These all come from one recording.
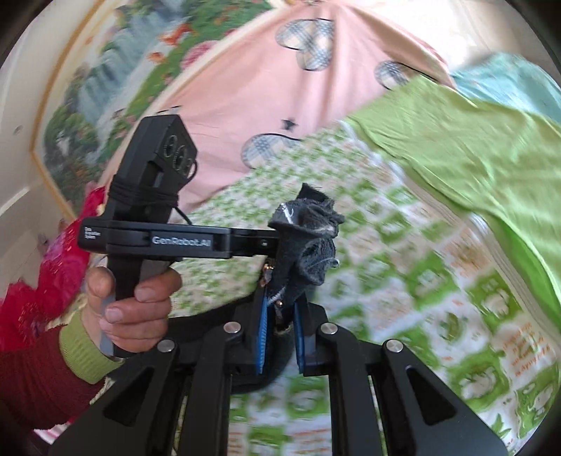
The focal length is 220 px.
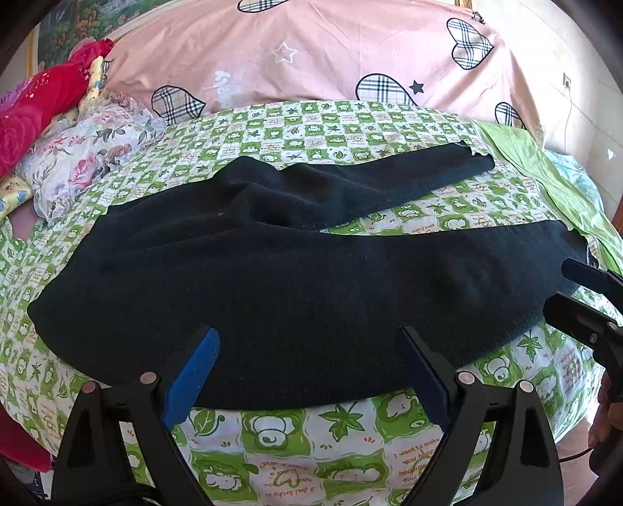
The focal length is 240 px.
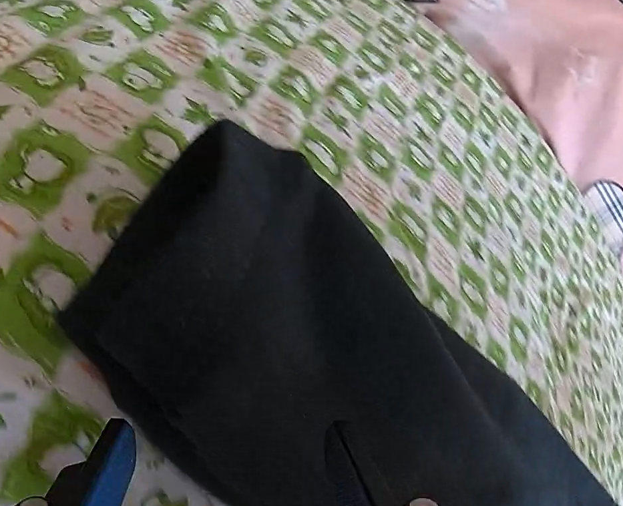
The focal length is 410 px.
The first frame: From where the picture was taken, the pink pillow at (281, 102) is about 0.553 m away.
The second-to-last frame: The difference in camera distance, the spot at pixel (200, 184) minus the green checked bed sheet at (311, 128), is -0.145 m.
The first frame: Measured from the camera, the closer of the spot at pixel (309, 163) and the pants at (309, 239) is the pants at (309, 239).
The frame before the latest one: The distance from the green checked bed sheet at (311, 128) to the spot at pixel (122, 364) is 0.492 m.
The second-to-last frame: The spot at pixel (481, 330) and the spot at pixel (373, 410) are 0.103 m apart.
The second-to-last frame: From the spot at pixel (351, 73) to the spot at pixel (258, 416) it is 0.671 m.
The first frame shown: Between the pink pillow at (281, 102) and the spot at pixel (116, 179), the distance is 0.571 m.
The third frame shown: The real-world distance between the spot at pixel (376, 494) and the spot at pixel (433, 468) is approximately 0.121 m.
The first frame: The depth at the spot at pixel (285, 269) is 0.099 m.
